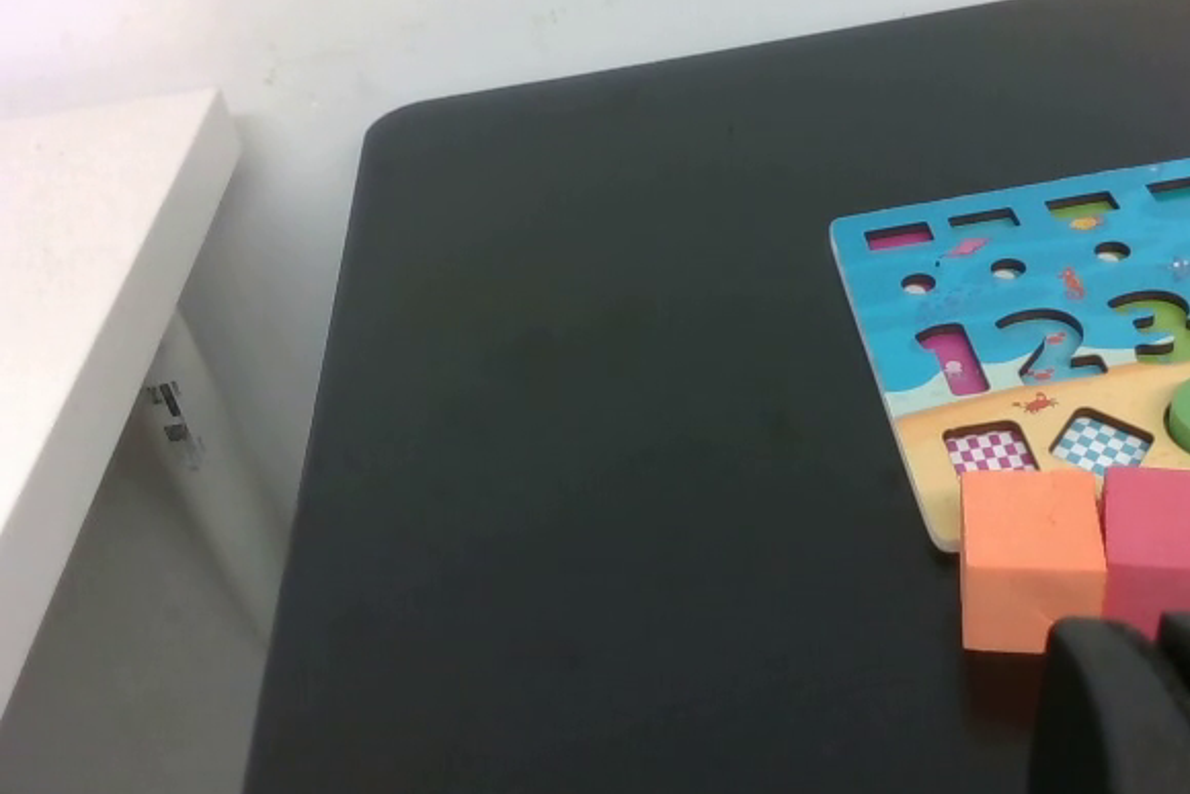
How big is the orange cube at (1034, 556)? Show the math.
Physical size ≈ 4.7 cm
Edges: (1034, 472), (1034, 651)
Size in the image = 651 - 472 = 179 px
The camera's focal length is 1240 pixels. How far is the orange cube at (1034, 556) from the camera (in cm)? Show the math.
Distance = focal length · physical size / size in the image = 1240 · 4.7 / 179 = 32.6 cm
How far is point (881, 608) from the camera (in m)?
0.35
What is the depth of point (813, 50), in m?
0.62
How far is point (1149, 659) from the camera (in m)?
0.10
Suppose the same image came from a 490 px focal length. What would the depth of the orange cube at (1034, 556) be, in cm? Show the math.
Distance = focal length · physical size / size in the image = 490 · 4.7 / 179 = 12.9 cm
